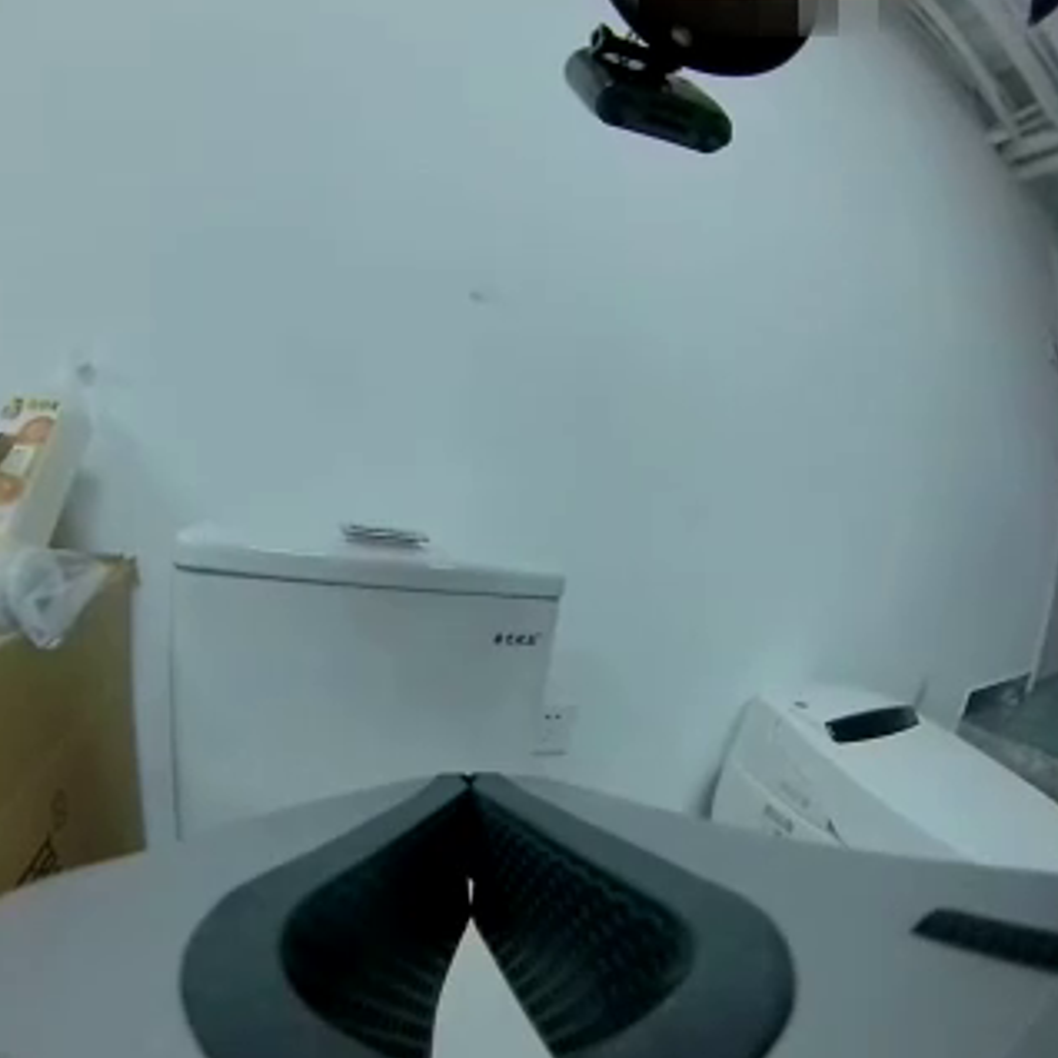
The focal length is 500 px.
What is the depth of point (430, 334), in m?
0.618
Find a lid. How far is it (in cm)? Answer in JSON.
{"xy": [207, 547], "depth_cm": 38.2}
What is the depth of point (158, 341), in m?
0.528
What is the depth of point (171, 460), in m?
0.551
